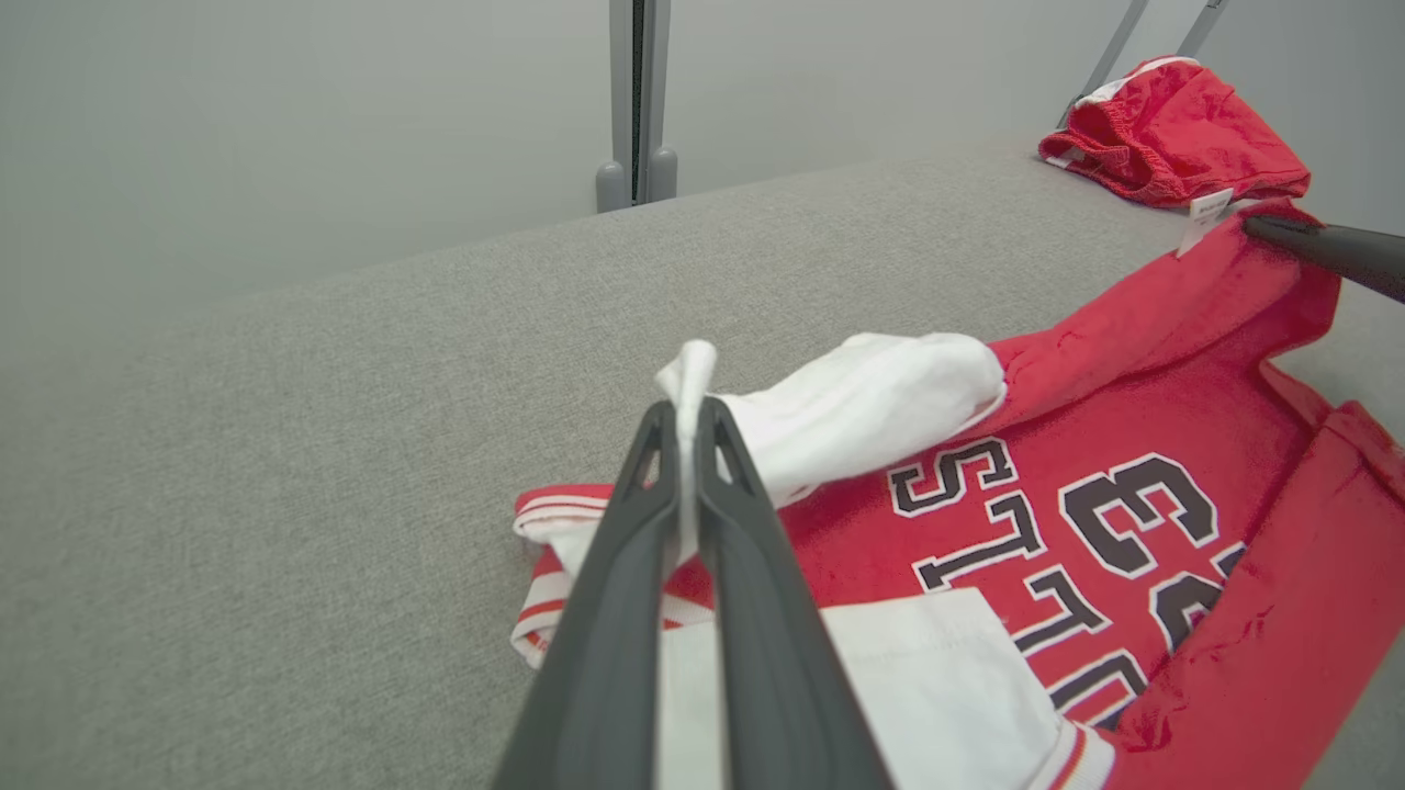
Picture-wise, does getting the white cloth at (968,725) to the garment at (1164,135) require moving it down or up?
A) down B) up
B) up
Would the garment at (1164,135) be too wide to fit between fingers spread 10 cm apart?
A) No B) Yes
B) Yes
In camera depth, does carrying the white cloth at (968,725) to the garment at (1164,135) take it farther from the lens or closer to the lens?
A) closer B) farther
B) farther
